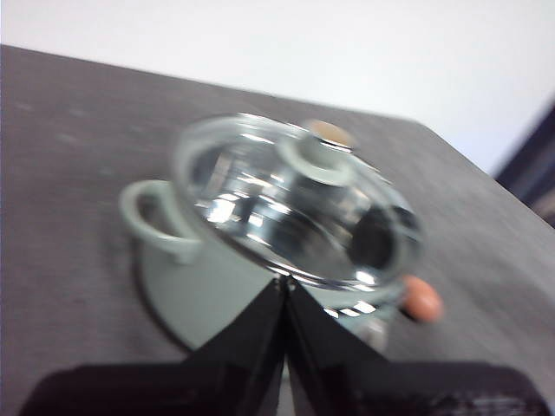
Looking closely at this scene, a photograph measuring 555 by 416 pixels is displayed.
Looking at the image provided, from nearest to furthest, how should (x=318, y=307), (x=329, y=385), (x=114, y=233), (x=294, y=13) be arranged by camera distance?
(x=329, y=385) < (x=318, y=307) < (x=114, y=233) < (x=294, y=13)

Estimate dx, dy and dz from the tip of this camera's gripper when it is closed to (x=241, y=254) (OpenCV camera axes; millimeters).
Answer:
(-28, 4, 130)

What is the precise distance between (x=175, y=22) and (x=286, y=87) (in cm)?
28.6

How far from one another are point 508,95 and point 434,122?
0.29m

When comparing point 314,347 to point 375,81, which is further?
point 375,81

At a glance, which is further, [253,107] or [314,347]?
[253,107]

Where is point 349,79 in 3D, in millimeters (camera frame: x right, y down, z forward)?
(163, -320, 975)

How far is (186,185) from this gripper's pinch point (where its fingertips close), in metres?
0.19

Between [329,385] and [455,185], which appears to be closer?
[329,385]

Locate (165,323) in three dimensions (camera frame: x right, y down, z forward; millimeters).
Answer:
(-107, 104, 355)

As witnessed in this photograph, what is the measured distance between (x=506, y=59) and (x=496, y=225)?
2.087 feet

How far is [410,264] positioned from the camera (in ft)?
1.09

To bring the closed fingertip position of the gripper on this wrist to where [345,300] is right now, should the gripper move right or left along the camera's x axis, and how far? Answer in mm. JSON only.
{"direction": "right", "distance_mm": 43}

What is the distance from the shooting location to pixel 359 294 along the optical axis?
0.28 m

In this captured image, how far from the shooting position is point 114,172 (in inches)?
19.32

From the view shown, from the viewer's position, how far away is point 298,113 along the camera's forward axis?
0.89 m

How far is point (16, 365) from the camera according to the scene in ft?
0.93

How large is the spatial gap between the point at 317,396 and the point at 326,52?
91.1 centimetres

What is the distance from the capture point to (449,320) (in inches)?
20.27

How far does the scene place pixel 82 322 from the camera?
1.069 ft

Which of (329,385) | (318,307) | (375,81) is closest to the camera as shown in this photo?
(329,385)

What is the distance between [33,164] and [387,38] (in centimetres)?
80.3

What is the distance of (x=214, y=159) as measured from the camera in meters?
0.39

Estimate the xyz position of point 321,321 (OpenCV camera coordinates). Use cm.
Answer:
(0.9, 2.8, 9.6)

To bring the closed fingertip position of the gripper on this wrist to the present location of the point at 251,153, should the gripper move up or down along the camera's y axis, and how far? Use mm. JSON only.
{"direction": "up", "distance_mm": 86}

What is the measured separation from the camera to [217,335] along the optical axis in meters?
0.09

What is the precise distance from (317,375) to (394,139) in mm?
979
